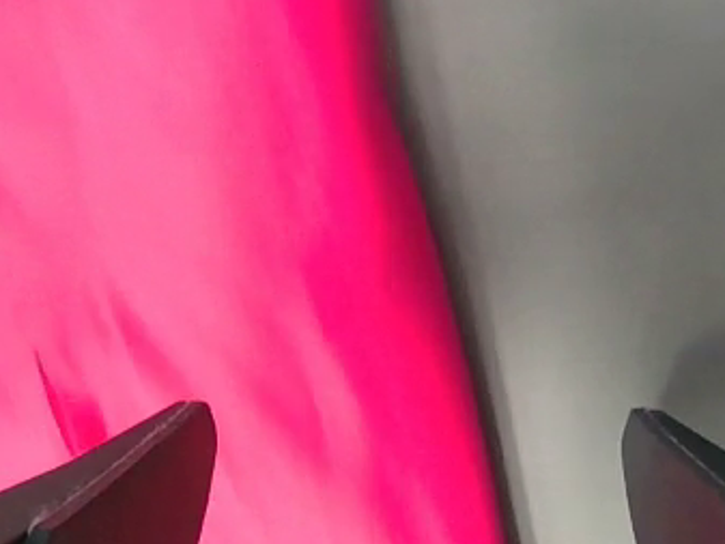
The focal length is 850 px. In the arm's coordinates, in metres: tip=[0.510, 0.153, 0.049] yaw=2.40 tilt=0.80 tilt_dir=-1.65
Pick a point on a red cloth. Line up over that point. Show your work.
Red cloth: at (65, 61)
Going straight down, the gripper lands at: (480, 386)
Error right in the picture ≈ -0.116 m
Error up in the picture ≈ 0.065 m
Picture right, in the arm's axes = (cos(yaw), sin(yaw)) = (cos(2.40), sin(2.40)) = (-0.737, 0.675)
Picture up, in the arm's axes = (-sin(yaw), cos(yaw)) = (-0.675, -0.737)
Move = error right × picture right + error up × picture up = -0.116 × (-0.737, 0.675) + 0.065 × (-0.675, -0.737) = (0.042, -0.126) m
Goal = tip + move = (0.510, 0.153) + (0.042, -0.126) = (0.552, 0.027) m
Length of the move = √(0.042² + (-0.126)²) = 0.133 m
Lined up before moving (within 0.02 m)? 0.133 ≥ 0.02, so no
